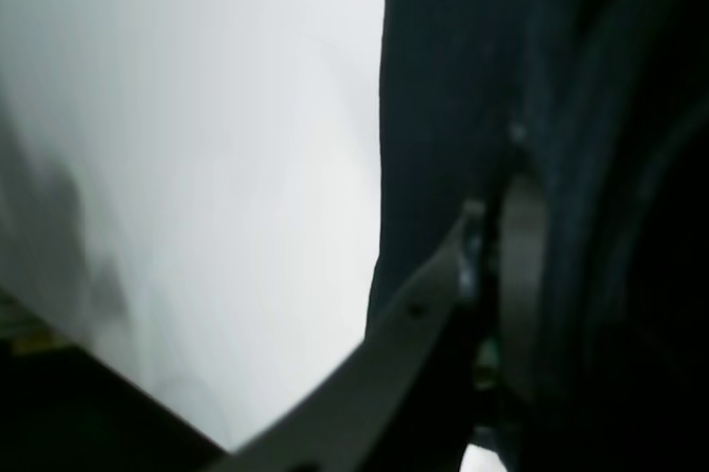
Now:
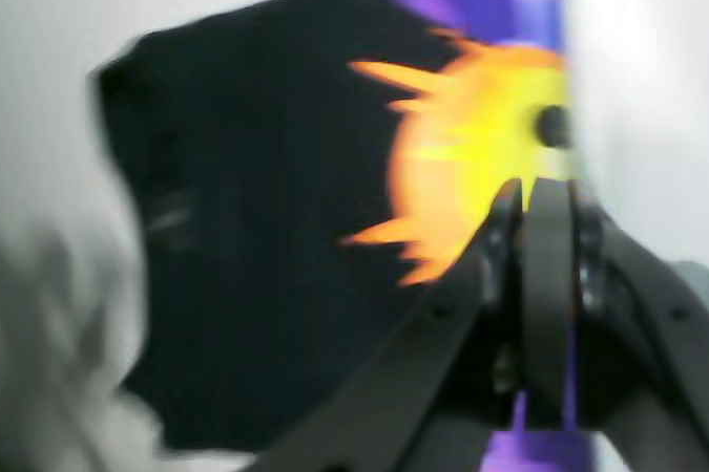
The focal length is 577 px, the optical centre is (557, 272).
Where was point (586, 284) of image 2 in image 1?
moved
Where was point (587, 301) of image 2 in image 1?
moved
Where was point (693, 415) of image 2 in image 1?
on the gripper
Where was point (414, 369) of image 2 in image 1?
on the gripper
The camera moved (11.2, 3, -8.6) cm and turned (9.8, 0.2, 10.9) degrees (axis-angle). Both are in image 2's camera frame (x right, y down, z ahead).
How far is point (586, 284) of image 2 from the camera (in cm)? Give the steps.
Match in image 1: it moved, so can't triangulate
Depth ≈ 9.2 cm
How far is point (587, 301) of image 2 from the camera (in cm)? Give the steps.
Match in image 1: it moved, so can't triangulate
Depth ≈ 9.1 cm
